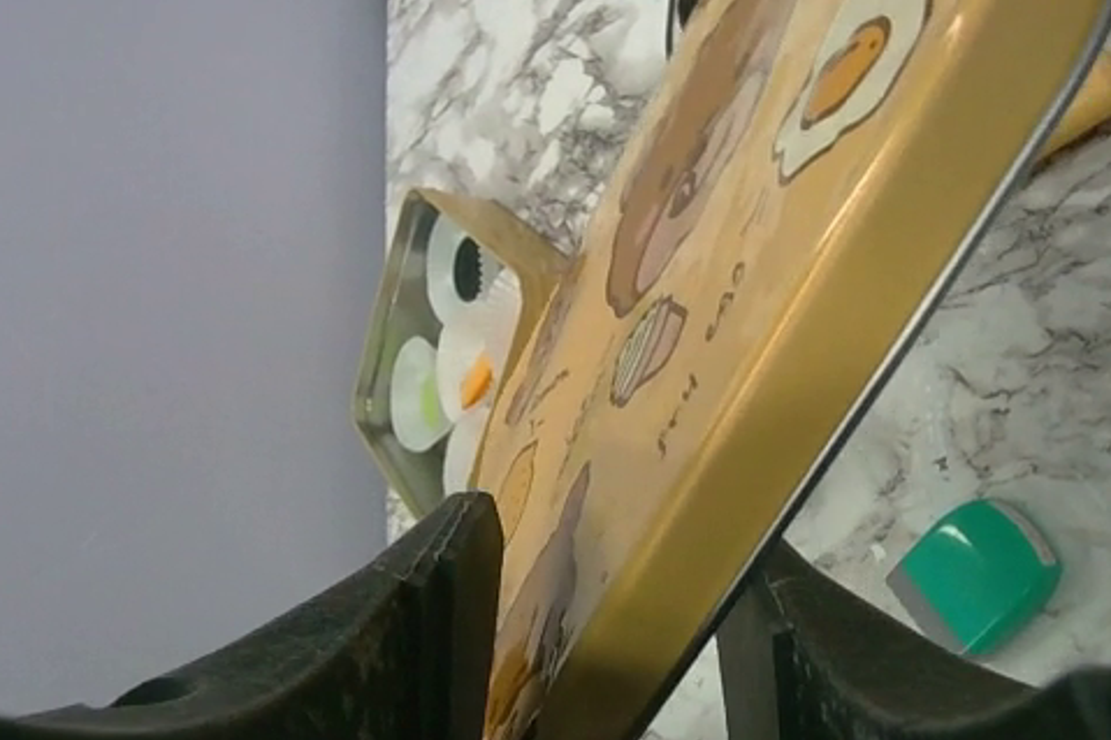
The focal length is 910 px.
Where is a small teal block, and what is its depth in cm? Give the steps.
Location: (982, 574)
Edge pixels: (935, 527), (1021, 627)
Span in the image = sqrt((1021 - 935)^2 + (627 - 527)^2) = 132 px
Actual span ≈ 4.3 cm
Depth = focal length * actual span / span in the image = 910 * 4.3 / 132 = 29.6 cm
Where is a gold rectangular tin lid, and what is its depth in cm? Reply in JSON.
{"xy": [898, 24], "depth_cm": 9.4}
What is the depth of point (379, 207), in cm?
81.9
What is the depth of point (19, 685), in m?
0.617
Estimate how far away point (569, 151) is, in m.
0.557
